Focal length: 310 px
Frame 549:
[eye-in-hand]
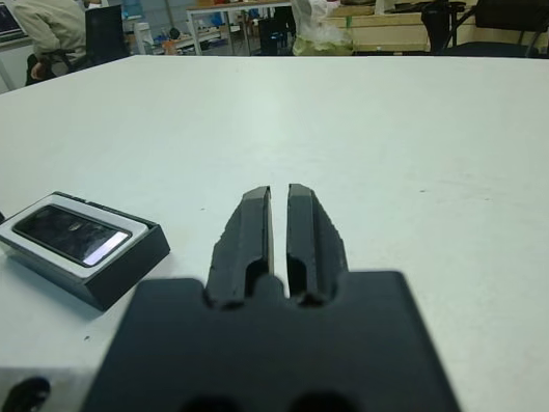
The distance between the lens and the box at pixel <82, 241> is 17.8 centimeters.
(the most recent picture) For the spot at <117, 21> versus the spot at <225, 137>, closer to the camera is the spot at <225, 137>.
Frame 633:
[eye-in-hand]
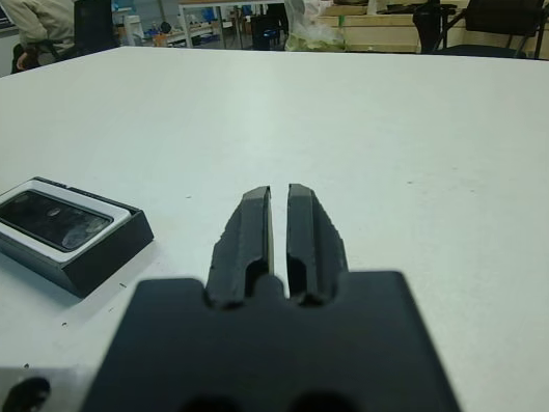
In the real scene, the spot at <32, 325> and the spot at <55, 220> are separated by 5.8 centimeters, point to point.
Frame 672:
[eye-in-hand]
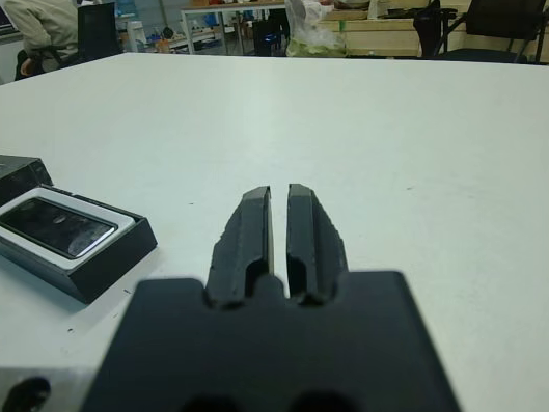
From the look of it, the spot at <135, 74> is 62.5 centimeters from the camera.
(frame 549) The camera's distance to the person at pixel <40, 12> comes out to 181.2 centimeters.
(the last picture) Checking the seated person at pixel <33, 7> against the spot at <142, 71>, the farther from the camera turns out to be the seated person at pixel <33, 7>.
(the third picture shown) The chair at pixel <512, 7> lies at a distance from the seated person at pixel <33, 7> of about 279.0 centimeters.
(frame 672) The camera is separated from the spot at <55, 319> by 15.4 centimeters.
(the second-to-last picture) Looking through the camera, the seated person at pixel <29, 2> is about 176.5 centimeters away.
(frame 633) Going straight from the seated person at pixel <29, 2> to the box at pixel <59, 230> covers 239.0 centimeters.
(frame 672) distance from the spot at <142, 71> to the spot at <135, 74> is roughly 3.2 centimeters
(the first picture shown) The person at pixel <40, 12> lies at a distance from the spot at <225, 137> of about 226.7 centimeters.
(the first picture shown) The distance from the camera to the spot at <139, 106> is 46.7 centimeters.
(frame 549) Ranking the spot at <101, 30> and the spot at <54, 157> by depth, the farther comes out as the spot at <101, 30>.
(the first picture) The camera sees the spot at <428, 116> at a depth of 31.7 centimeters.
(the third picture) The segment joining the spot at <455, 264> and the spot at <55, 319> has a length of 20.5 centimeters.
